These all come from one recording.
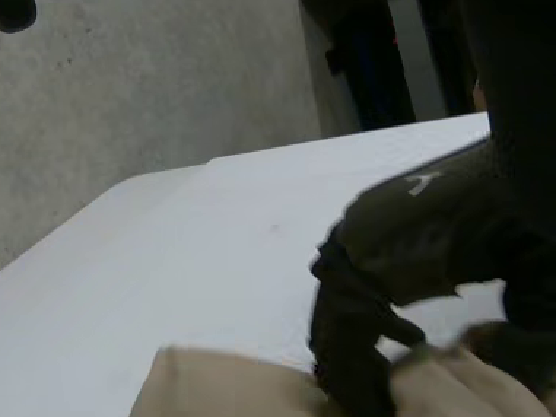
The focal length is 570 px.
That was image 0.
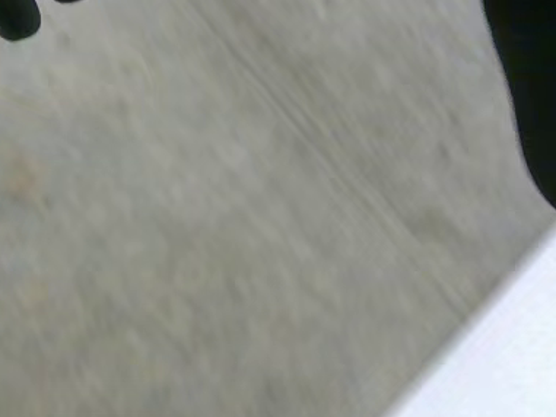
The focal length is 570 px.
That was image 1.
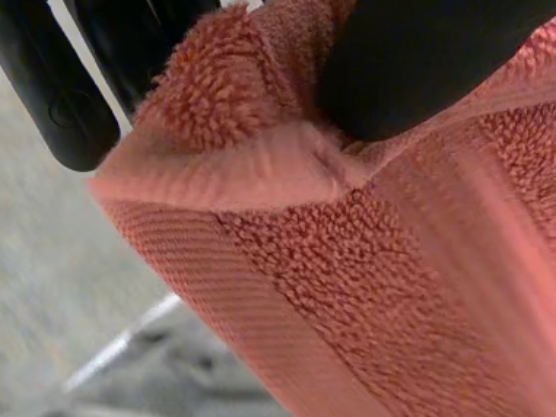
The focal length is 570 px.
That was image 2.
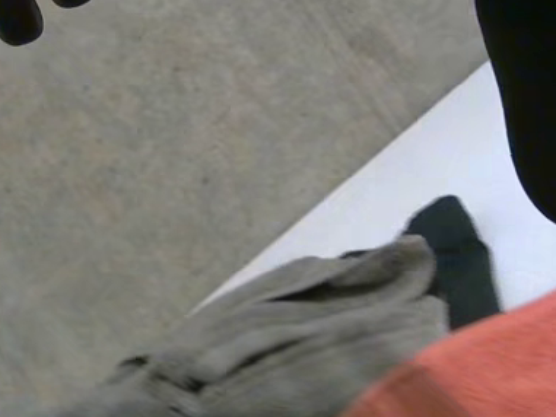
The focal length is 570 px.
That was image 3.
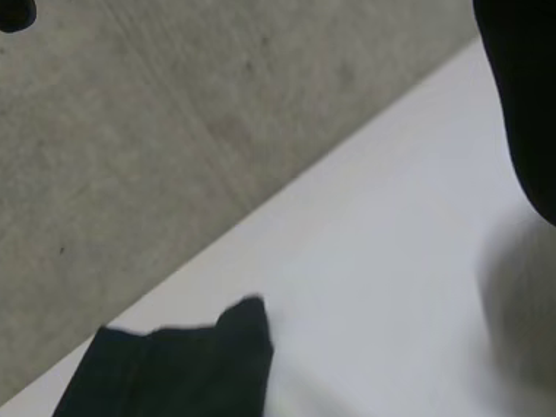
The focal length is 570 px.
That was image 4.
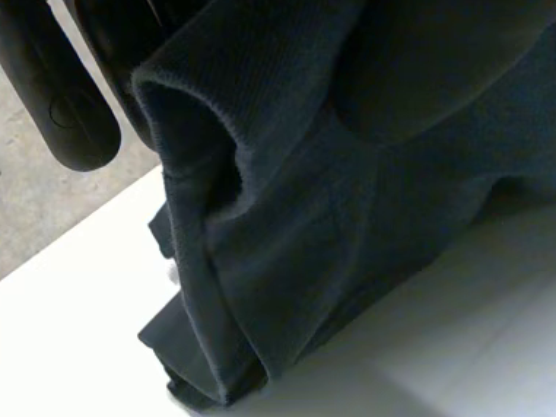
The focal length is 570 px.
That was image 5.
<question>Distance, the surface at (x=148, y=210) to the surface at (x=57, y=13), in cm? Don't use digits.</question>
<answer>Twenty-six centimetres</answer>
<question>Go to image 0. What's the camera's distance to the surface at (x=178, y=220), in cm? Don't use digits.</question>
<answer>Sixty-seven centimetres</answer>
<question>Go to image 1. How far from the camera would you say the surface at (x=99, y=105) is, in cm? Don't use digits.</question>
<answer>Fifty-four centimetres</answer>
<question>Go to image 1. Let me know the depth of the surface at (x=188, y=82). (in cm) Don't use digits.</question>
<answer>Fifty-six centimetres</answer>
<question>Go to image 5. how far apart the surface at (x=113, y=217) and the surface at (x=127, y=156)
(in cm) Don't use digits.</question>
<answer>Eleven centimetres</answer>
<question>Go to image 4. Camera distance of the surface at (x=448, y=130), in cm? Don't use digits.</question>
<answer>Fifty-nine centimetres</answer>
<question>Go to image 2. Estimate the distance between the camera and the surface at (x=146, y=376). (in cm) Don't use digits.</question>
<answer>Forty-three centimetres</answer>
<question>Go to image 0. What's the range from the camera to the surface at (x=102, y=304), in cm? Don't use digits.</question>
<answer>Fifty-three centimetres</answer>
